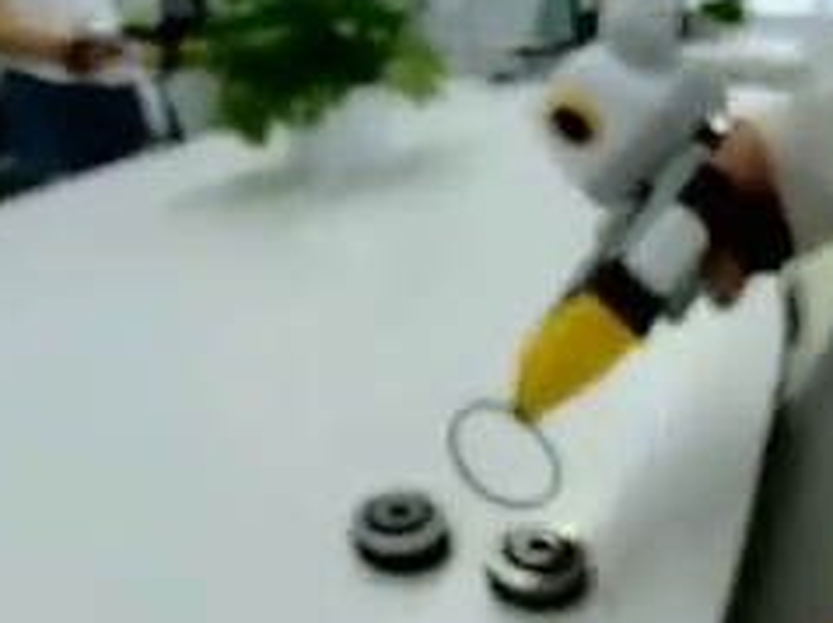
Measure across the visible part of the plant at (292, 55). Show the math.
Actual size ~ 27.7 cm
Endpoints: (212, 76), (419, 23)
Apparent size = sqrt((419 - 212)**2 + (76 - 23)**2) = 214 px
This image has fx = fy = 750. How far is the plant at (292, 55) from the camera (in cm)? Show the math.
Depth = focal length * actual size / apparent size = 750 * 27.7 / 214 = 97.1 cm
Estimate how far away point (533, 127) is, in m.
1.29
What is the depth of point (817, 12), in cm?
412.8
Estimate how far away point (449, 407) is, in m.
0.43
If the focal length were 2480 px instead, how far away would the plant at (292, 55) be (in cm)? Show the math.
Depth = focal length * actual size / apparent size = 2480 * 27.7 / 214 = 321.0 cm
